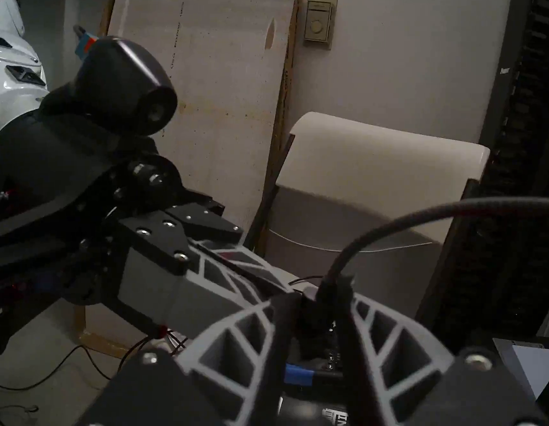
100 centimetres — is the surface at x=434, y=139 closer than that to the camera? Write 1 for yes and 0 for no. 1
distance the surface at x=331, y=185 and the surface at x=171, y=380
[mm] ~736 millimetres
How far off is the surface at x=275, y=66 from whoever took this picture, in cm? ~85.0 centimetres
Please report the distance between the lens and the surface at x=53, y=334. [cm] ~110.8 centimetres
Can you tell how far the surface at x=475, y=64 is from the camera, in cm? ~78.9 centimetres
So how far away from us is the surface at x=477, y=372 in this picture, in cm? ~6.1 centimetres
